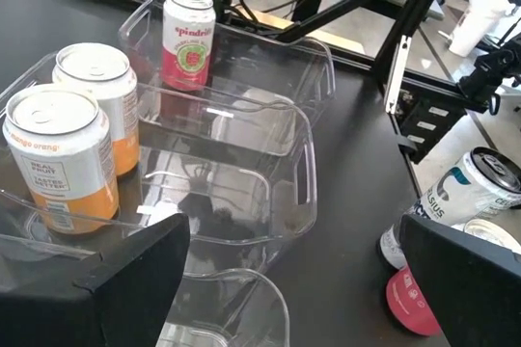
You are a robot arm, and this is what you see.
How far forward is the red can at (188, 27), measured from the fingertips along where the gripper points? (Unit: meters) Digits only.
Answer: 0.338
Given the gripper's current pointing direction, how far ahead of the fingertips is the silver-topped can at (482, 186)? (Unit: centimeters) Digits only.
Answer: 14.5
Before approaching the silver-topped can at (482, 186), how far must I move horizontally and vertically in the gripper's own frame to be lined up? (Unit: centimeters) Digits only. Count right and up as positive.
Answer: 16.8, -4.1
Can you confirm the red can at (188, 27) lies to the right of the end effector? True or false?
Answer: False.
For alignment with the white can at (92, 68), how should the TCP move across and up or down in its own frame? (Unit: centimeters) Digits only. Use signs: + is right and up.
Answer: -16.4, 5.1
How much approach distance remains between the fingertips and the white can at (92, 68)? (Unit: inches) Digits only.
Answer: 7.3
